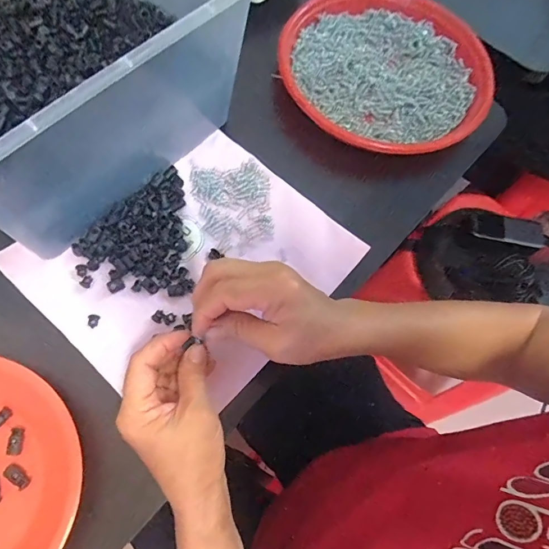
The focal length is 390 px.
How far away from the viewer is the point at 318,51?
493mm

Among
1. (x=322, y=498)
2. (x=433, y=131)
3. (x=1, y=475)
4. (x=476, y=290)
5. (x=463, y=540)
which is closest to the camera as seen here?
(x=463, y=540)

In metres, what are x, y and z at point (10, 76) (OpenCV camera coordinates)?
(-0.246, -0.182, 0.376)

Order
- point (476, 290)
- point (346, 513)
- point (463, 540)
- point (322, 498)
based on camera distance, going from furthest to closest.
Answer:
point (476, 290) → point (322, 498) → point (346, 513) → point (463, 540)

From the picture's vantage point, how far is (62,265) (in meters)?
0.36

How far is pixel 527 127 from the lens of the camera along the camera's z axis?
30.77 inches

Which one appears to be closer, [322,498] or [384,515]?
[384,515]

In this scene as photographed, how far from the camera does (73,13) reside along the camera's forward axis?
42.2 centimetres

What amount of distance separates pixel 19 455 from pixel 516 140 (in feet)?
3.04

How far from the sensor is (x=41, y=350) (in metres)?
0.33

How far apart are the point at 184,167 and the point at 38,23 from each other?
0.641ft

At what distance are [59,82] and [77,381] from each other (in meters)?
0.27

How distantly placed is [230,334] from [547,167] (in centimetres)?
82.3

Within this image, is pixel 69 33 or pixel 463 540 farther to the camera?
pixel 69 33

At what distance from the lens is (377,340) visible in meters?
0.32

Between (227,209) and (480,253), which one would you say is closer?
(227,209)

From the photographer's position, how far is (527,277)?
2.267 feet

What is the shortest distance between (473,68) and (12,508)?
0.64 meters

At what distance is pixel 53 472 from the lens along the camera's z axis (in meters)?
0.27

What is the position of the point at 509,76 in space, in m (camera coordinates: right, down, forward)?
(0.377, -0.315, 0.711)

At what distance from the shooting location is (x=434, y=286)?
28.27 inches

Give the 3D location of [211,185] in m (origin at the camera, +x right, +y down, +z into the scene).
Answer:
(-0.066, -0.089, 0.412)

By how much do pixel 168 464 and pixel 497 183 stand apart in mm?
921
